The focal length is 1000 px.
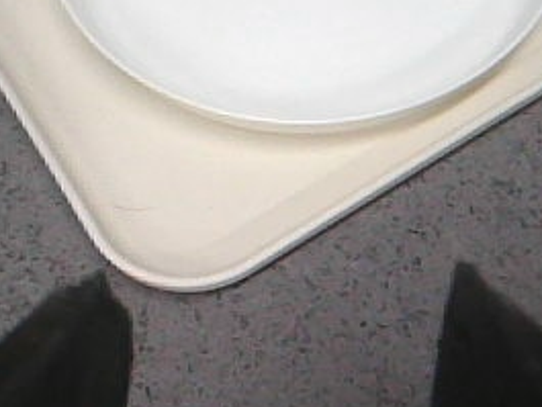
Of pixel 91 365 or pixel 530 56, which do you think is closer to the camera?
pixel 91 365

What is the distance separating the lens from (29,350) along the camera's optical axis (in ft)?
0.335

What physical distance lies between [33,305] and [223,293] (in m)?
0.056

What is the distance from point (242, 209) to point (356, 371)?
61 millimetres

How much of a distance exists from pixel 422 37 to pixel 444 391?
0.231 meters

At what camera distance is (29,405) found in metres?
0.094

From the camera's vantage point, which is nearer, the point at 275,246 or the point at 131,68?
the point at 275,246

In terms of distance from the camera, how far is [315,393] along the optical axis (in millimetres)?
284

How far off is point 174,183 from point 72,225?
0.034m

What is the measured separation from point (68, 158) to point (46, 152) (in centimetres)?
1.2

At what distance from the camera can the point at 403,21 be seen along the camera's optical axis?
1.120ft

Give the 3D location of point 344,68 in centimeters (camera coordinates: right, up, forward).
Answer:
(2.5, 4.5, 33.3)

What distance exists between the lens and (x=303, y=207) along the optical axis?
310 mm

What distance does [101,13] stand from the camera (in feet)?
1.134

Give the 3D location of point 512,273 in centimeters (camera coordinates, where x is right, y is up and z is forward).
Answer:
(7.1, -2.0, 29.8)

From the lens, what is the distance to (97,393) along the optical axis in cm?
11.6

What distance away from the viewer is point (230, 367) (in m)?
0.289

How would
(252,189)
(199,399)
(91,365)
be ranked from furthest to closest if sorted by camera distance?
(252,189), (199,399), (91,365)

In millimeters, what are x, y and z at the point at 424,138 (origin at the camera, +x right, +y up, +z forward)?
(49, 21, 320)

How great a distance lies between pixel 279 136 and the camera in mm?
324

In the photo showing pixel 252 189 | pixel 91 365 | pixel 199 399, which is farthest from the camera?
pixel 252 189

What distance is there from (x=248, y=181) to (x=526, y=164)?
0.288ft
